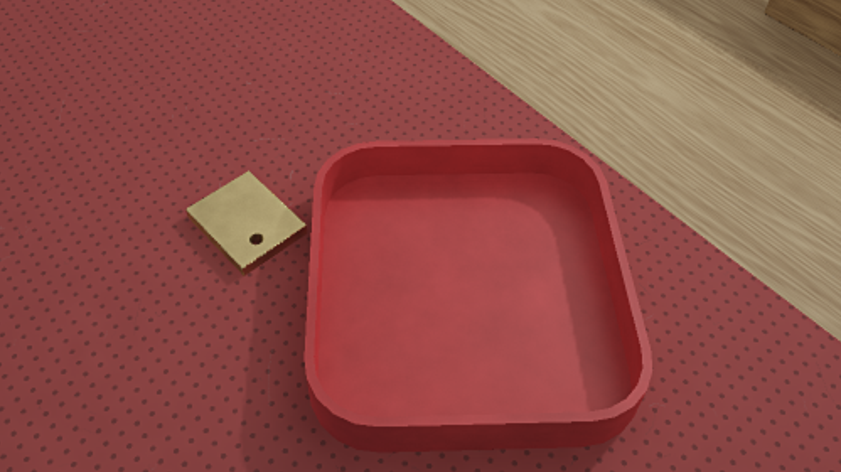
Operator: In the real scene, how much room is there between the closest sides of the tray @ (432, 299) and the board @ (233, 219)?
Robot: ~0.8 cm.
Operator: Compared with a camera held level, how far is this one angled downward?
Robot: ~52 deg.
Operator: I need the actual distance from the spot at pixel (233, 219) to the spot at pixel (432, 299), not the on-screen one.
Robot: ~18.7 cm.
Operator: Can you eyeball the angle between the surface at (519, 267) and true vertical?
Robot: ~90 deg.
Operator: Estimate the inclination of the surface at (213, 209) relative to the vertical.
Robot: ~90 deg.
